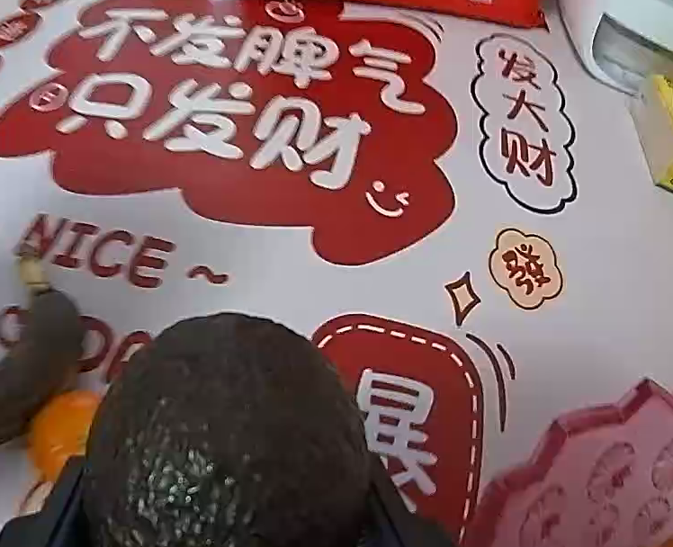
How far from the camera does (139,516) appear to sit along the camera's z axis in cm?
7.8

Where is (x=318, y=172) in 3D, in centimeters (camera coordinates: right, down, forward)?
(-1.0, -6.2, 33.4)

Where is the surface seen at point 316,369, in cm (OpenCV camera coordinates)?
(-0.4, 1.8, 10.2)

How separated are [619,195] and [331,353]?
0.258 m

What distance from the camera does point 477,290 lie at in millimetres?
303

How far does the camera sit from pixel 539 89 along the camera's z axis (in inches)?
16.72

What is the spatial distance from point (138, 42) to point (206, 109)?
0.358 feet

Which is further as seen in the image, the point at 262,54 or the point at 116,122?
the point at 262,54

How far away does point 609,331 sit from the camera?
0.992ft

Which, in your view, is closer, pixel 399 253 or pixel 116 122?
pixel 399 253

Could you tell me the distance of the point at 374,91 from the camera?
38.7cm

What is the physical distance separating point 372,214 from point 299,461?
0.244 metres

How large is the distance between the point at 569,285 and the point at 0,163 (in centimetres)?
37.1

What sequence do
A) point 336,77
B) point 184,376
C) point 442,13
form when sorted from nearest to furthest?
1. point 184,376
2. point 336,77
3. point 442,13

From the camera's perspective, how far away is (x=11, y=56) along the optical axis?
378mm

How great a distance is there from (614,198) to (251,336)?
35.4 cm

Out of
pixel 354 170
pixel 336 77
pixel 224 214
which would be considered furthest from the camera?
pixel 336 77

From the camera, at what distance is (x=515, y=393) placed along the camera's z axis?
0.272 meters

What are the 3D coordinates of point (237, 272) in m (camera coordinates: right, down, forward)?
(-0.052, -0.001, 0.286)

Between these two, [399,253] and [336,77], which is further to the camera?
[336,77]

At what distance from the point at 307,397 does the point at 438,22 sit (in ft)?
1.491

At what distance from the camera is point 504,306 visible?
300mm

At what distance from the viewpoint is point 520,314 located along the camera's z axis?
0.979 feet
